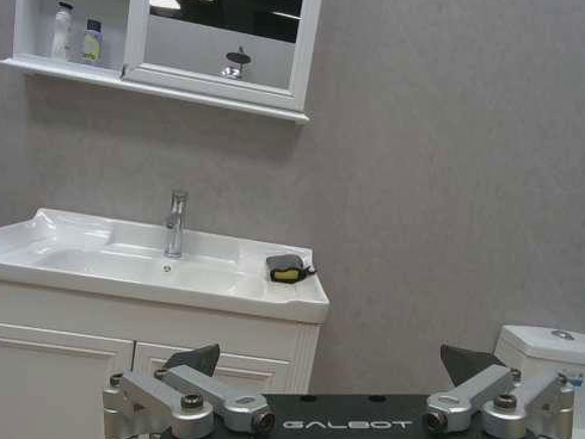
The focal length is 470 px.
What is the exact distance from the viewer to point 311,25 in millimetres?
1240

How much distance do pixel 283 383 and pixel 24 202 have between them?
929 millimetres

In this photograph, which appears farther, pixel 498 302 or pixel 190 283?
pixel 498 302

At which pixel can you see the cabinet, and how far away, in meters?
(148, 76), 1.234 meters

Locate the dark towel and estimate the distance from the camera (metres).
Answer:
(287, 270), 1.238 metres

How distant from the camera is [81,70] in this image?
1.24m

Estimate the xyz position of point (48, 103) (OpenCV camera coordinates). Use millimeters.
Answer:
(-681, -324, 1332)

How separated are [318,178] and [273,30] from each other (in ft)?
1.39

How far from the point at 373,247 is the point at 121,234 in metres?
0.75

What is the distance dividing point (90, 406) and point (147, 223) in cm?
56.4

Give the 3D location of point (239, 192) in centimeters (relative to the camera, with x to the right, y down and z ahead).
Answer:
(-15.8, -7.8, 139.5)

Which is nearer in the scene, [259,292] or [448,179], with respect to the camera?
[259,292]

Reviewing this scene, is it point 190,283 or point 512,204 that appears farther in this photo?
point 512,204

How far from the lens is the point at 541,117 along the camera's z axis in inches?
56.20

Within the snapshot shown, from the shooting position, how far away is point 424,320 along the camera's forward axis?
1480 millimetres

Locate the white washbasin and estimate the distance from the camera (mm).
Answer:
(4,249), 1060 mm

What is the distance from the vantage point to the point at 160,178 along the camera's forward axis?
1.38m

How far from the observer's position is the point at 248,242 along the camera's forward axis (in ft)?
4.57

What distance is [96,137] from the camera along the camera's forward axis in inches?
53.17

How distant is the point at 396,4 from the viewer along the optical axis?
1.36 m
